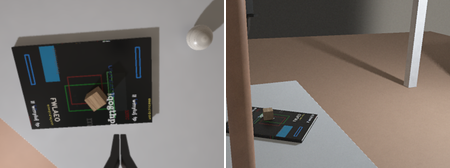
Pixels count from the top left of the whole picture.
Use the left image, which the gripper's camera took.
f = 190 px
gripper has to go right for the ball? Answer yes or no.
Yes
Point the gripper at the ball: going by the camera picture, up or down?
Up
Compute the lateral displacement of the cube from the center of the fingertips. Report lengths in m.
Left: 0.039 m
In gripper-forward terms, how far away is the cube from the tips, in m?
0.171 m
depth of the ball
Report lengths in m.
0.294 m
